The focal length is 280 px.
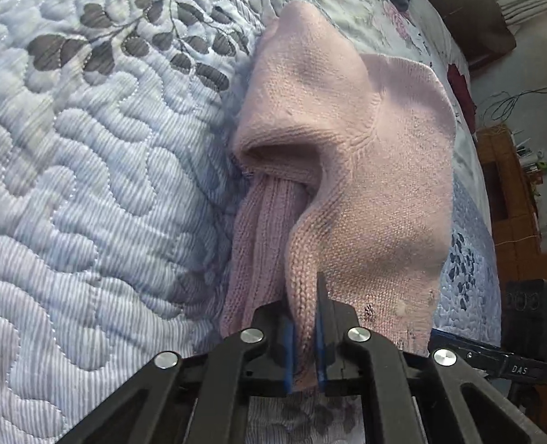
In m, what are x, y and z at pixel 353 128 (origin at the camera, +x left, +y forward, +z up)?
(-0.045, 0.149, 0.054)

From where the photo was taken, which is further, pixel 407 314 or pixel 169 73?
pixel 407 314

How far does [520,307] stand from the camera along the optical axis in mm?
206

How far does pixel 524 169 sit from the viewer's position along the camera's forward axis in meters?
1.65

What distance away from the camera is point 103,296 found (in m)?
0.09

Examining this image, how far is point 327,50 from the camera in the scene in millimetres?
152

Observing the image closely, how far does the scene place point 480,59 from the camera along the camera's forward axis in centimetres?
121.0

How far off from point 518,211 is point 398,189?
2072 millimetres

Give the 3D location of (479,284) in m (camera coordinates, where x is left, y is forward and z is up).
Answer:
(-0.476, 0.511, -0.155)

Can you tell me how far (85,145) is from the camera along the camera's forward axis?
96mm

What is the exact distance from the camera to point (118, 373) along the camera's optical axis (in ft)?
0.27

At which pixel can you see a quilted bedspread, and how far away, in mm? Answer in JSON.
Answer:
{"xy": [76, 173], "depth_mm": 92}

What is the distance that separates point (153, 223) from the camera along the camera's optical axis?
0.11m

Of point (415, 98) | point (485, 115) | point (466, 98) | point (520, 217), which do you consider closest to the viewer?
point (415, 98)

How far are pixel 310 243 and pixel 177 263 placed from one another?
2.27 inches

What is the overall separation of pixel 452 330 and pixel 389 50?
0.58 m

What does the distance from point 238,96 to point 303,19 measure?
74 millimetres
